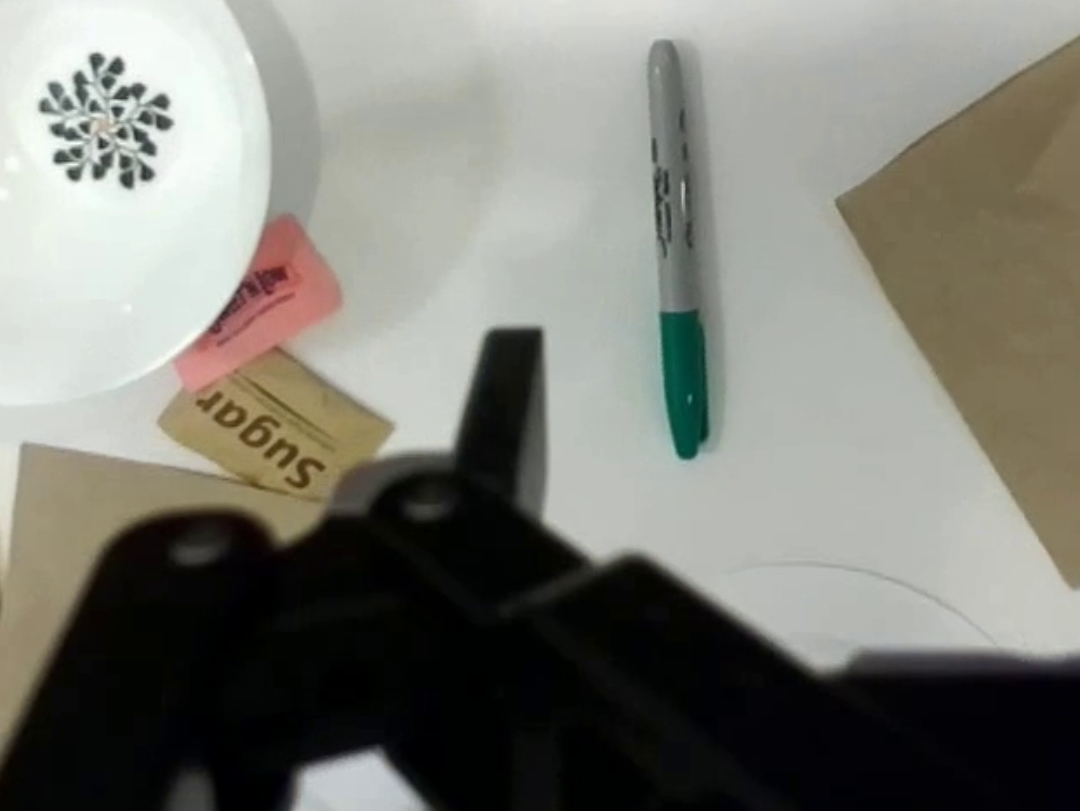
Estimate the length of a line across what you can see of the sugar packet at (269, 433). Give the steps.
Actual size: about 4.5 cm
Edges: (239, 478), (311, 372)
Apparent size = sqrt((311 - 239)^2 + (478 - 372)^2) = 128 px
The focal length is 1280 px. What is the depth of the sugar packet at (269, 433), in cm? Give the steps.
Distance = focal length * actual size / apparent size = 1280 * 4.5 / 128 = 45.0 cm
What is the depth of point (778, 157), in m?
0.413
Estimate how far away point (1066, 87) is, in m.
0.403
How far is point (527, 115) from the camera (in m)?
0.413
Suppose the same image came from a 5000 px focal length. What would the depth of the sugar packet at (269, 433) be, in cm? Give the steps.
Distance = focal length * actual size / apparent size = 5000 * 4.5 / 128 = 175.8 cm
